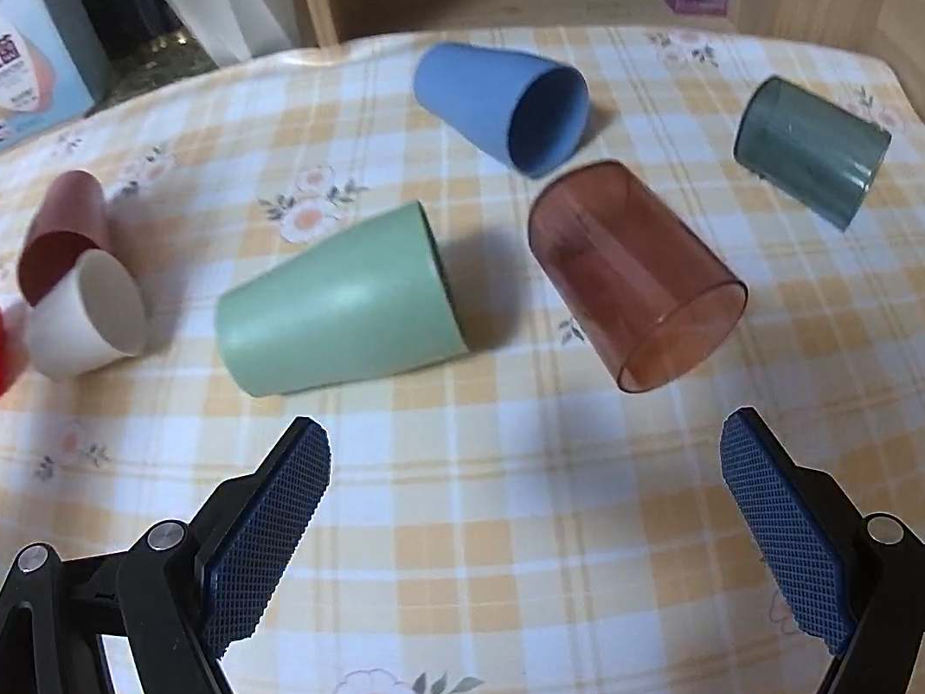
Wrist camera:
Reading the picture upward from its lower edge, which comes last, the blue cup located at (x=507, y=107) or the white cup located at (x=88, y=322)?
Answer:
the blue cup
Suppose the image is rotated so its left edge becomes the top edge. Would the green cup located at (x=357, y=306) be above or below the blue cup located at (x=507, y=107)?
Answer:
above
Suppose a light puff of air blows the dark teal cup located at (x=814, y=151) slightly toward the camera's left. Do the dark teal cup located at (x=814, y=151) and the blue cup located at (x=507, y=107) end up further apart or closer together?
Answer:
closer together
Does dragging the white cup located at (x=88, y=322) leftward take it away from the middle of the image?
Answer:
yes
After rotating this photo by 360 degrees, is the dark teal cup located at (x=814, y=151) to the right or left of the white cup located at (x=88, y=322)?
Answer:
right
